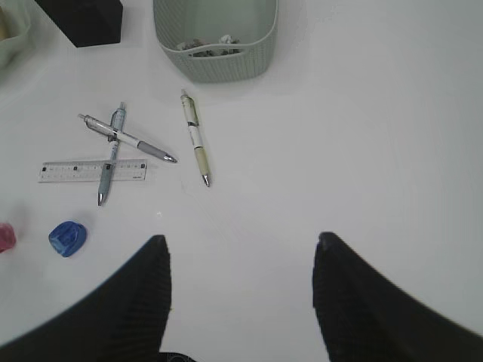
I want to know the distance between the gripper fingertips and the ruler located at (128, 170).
About 16.0 in from the ruler located at (128, 170).
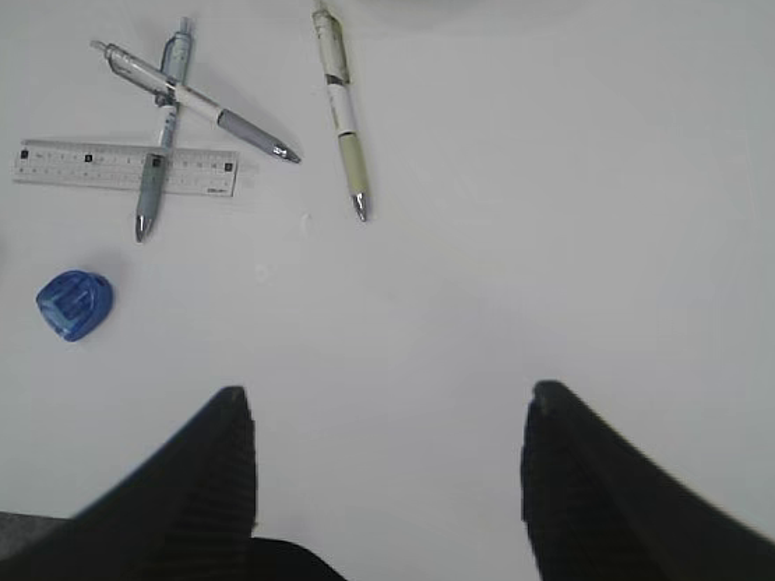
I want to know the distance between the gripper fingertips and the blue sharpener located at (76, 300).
About 14.2 in from the blue sharpener located at (76, 300).
